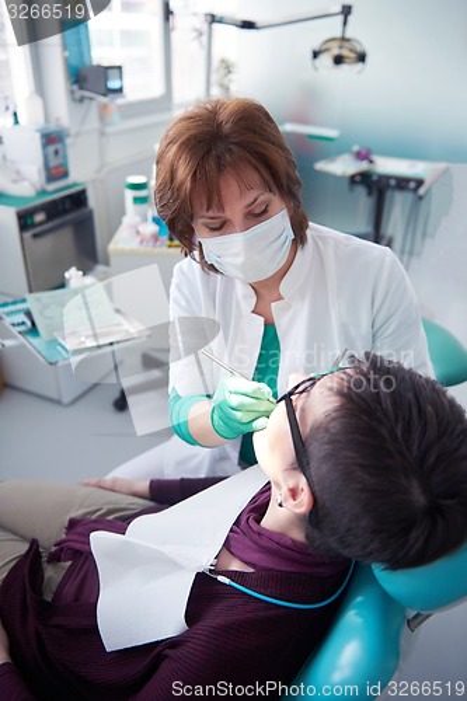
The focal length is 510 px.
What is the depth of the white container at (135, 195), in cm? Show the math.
Endpoints: (138, 174), (138, 219)
Real span ~ 19.1 cm
Span in the image = 219 - 174 = 45 px
Depth = focal length * real span / span in the image = 510 * 19.1 / 45 = 216.5 cm
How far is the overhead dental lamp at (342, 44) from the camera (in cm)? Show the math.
Endpoints: (343, 4), (343, 66)
Real span ~ 23.6 cm
Span in the image = 66 - 4 = 62 px
Depth = focal length * real span / span in the image = 510 * 23.6 / 62 = 194.1 cm
